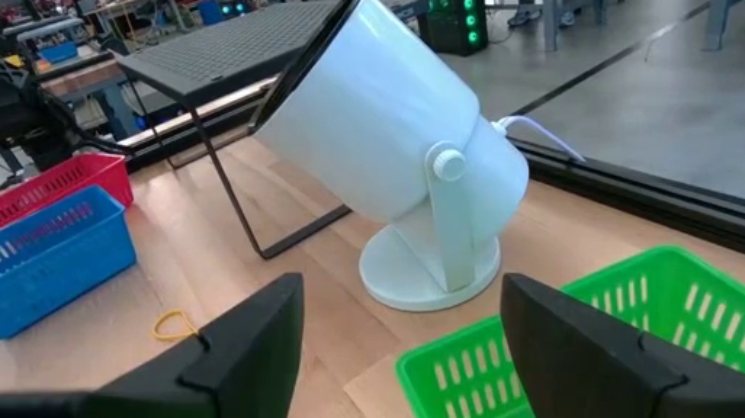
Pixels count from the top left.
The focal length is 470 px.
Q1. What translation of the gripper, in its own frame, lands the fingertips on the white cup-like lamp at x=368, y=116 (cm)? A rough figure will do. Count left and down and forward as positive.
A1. [+1, -2, +14]

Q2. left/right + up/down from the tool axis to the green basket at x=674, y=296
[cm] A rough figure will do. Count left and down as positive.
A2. [-14, +6]

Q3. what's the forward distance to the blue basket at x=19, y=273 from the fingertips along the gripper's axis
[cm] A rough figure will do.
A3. 25

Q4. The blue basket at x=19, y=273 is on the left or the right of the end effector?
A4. left

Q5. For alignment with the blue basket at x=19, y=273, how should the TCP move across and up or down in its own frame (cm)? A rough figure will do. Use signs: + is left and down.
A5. [+29, +12]

